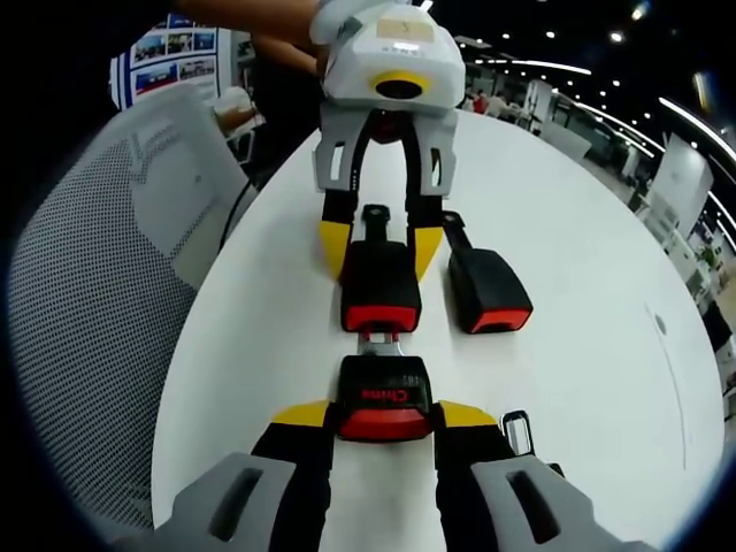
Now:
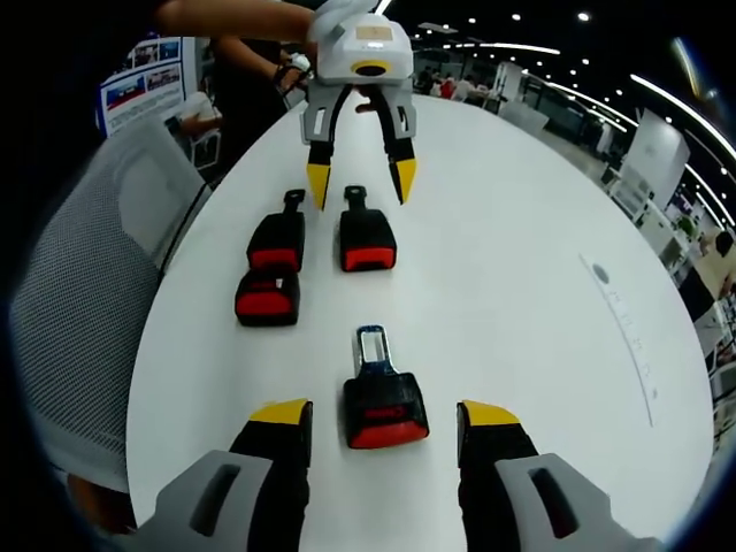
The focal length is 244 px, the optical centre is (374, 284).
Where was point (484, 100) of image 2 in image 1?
[516, 119]
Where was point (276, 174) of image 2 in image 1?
hidden
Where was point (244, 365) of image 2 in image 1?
[342, 464]
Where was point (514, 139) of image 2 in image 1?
[564, 166]
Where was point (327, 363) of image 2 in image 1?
hidden
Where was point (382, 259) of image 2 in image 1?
[512, 319]
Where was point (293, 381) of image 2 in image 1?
[416, 482]
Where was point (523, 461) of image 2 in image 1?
on the gripper
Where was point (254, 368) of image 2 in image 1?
[358, 469]
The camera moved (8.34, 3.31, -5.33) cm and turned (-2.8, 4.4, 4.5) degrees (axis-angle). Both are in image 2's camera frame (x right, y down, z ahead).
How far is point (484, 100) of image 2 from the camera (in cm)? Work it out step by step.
In image 1: (516, 119)
Lens distortion: too large to triangulate
Depth by eye ≈ 359.6 cm
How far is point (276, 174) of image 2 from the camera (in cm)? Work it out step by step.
In image 1: hidden, so can't triangulate
Depth by eye ≈ 35.0 cm
